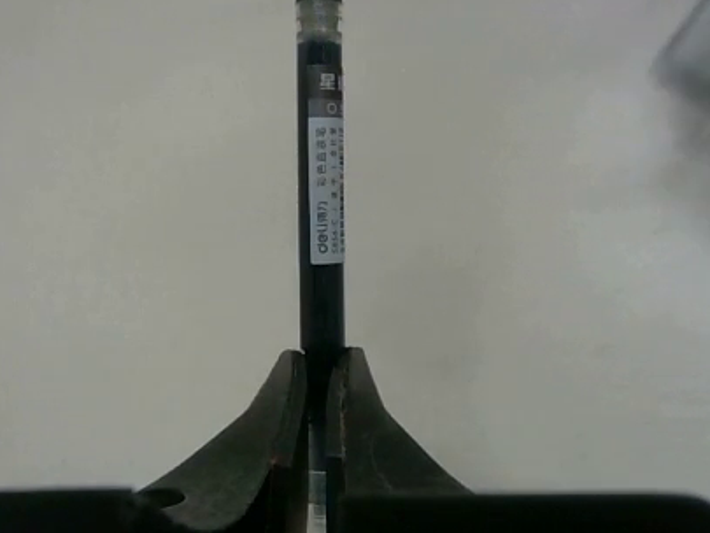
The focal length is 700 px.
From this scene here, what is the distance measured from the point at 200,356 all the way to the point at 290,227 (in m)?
0.067

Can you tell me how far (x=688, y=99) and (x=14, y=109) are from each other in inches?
12.45

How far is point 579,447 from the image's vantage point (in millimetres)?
230

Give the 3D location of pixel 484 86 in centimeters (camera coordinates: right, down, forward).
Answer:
(4.8, -6.7, 25.8)

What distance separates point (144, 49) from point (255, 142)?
3.25 inches

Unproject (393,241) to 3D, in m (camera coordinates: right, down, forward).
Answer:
(0.015, -0.010, 0.264)

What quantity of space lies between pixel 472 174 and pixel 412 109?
36mm

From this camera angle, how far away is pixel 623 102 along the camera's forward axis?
0.780 feet

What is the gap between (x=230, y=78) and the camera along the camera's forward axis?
1.000 ft

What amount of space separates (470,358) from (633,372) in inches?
2.14

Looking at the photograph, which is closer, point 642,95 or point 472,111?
point 642,95

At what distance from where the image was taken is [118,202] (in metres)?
0.322

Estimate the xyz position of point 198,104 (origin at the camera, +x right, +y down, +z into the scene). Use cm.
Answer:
(-7.0, -7.2, 31.0)

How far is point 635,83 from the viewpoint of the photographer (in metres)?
0.237

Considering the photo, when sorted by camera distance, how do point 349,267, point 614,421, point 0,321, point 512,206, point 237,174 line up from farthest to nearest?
point 0,321
point 237,174
point 349,267
point 512,206
point 614,421

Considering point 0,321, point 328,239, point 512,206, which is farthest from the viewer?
point 0,321

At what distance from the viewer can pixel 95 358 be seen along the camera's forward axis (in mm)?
316

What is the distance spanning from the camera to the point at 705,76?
0.749 feet

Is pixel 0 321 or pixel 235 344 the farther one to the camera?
pixel 0 321

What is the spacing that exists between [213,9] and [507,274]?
0.594 ft

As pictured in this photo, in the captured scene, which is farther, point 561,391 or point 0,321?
point 0,321

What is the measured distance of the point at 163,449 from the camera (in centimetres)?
29.5

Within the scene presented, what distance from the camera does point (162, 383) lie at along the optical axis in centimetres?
29.9
